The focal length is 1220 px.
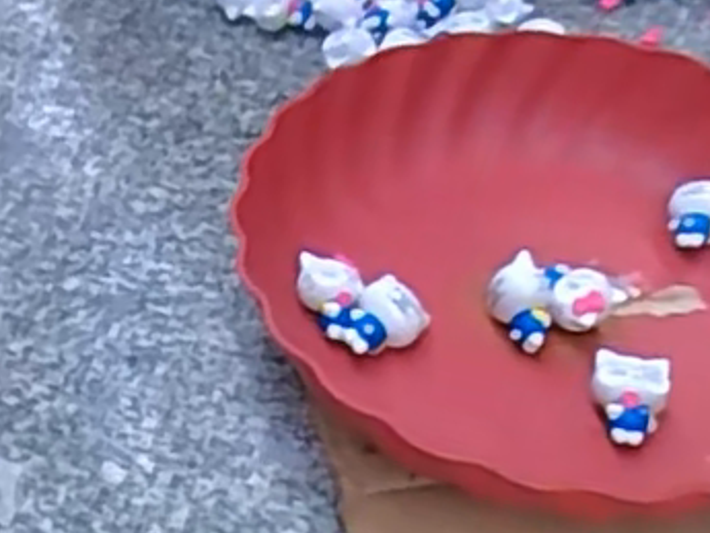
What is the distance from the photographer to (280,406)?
0.460 meters

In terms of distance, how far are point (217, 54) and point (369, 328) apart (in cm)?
22.9

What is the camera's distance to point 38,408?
45.3 cm

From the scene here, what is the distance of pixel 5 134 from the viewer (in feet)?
1.861

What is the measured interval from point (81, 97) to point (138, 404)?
0.198m

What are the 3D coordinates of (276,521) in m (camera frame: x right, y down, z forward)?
(-0.028, 0.089, 0.423)

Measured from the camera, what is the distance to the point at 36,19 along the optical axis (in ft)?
2.123

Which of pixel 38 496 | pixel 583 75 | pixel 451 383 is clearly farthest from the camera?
pixel 583 75

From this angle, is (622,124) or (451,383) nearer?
(451,383)

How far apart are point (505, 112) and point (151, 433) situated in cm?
22.0

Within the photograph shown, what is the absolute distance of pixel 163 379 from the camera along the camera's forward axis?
0.465 m

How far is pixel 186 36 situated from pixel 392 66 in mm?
144

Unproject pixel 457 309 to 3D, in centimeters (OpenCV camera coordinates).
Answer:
(4.0, 1.7, 48.7)

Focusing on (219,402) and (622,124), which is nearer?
(219,402)

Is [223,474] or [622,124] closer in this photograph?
[223,474]

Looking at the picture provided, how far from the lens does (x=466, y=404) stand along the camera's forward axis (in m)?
0.461

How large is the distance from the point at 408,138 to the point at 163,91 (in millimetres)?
136

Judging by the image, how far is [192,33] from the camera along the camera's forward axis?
64.1cm

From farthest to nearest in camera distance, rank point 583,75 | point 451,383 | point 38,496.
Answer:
point 583,75 → point 451,383 → point 38,496

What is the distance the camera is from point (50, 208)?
0.533 m

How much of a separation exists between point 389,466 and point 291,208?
120 mm

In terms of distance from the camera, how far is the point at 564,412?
0.451 meters

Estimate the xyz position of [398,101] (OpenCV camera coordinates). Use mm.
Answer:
(18, -73, 545)
